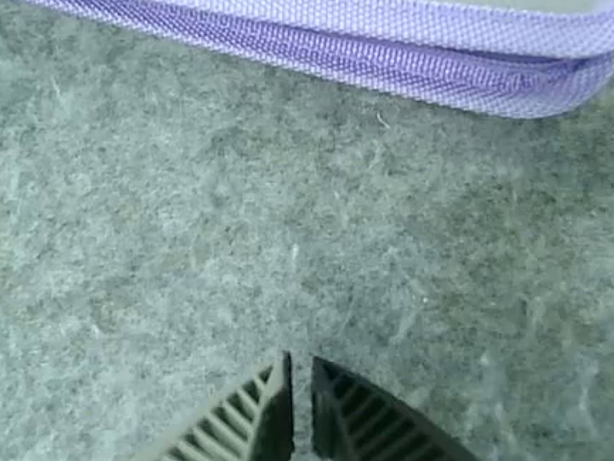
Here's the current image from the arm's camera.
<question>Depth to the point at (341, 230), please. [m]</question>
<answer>0.168 m</answer>
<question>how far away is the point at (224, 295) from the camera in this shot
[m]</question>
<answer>0.166 m</answer>
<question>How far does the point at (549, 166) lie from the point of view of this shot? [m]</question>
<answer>0.166 m</answer>
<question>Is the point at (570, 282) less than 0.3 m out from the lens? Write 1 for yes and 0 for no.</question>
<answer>1</answer>
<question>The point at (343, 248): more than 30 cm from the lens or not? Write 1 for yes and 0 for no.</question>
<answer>0</answer>
